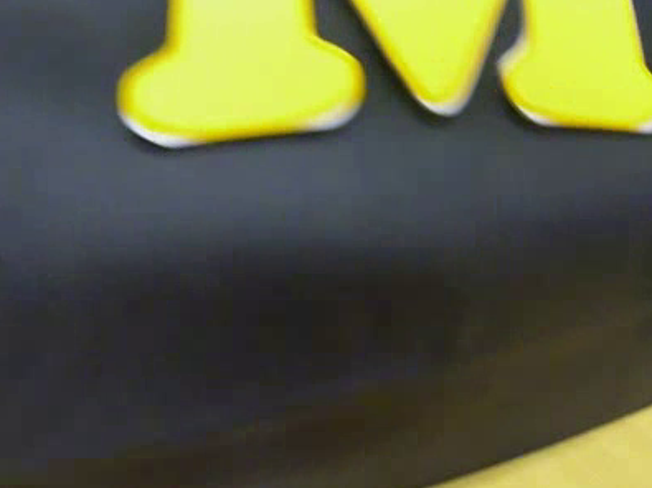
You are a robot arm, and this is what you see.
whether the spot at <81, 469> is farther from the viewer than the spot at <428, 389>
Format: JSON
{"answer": false}

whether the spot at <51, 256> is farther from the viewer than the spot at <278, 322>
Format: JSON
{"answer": false}

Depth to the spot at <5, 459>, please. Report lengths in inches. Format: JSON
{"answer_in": 9.9}

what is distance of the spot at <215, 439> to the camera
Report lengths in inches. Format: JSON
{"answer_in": 11.7}

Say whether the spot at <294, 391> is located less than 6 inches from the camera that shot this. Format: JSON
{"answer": false}

